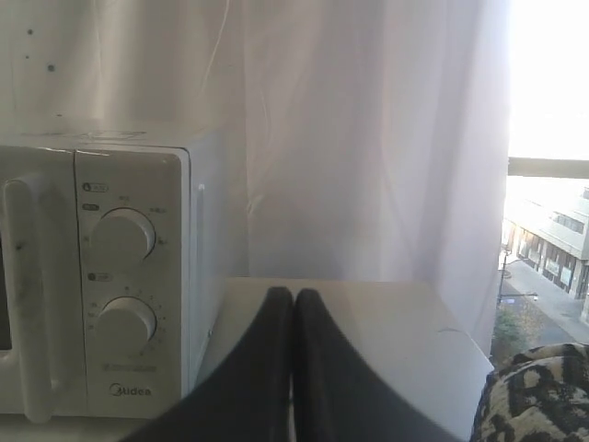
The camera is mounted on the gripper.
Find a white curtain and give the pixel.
(368,138)

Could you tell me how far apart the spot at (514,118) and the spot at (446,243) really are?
Approx. 20.7 centimetres

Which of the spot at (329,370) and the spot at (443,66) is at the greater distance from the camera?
The spot at (443,66)

